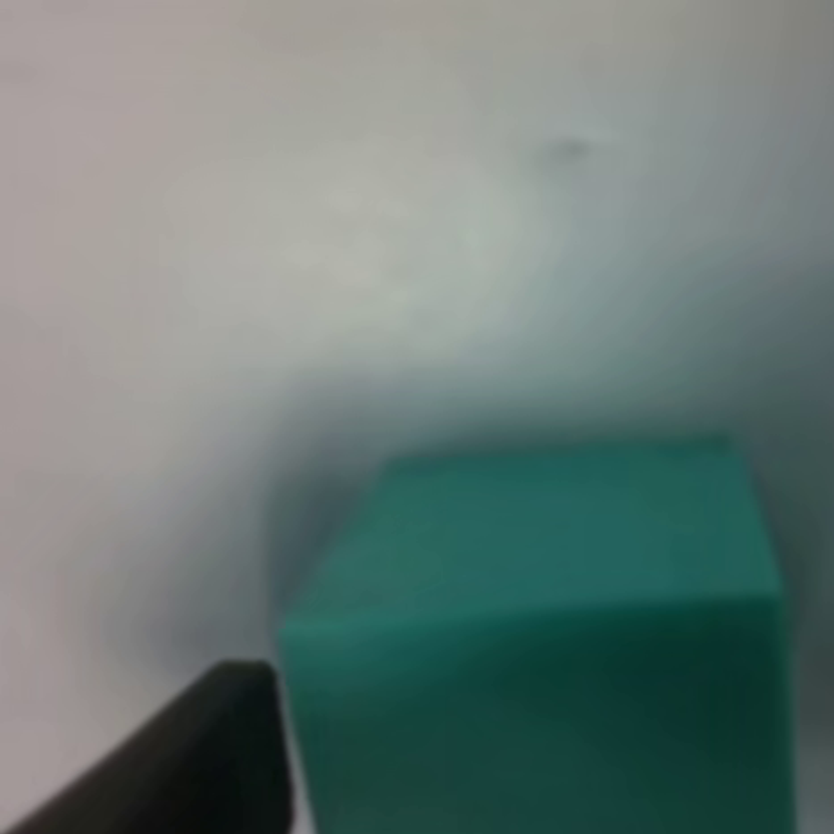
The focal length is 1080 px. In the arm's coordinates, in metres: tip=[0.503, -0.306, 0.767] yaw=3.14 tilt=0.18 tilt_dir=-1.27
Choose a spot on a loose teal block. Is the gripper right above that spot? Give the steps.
Loose teal block: pixel (538, 625)
Where the gripper would land: (597, 700)
Error right in the image ≈ -0.005 m
Error up in the image ≈ 0.019 m
Image right, in the arm's axes = (cos(yaw), sin(yaw)) = (cos(3.14), sin(3.14)) = (-1.000, 0.002)
Image up, in the arm's axes = (-sin(yaw), cos(yaw)) = (-0.002, -1.000)
Move = error right × image right + error up × image up = -0.005 × (-1.000, 0.002) + 0.019 × (-0.002, -1.000) = (0.005, -0.019) m
New position = tip + move = (0.503, -0.306) + (0.005, -0.019) = (0.508, -0.325) m
Length of the move = √(0.005² + (-0.019)²) = 0.01965 m
Lined up (within 0.02 m)? 0.01965 < 0.02, so yes
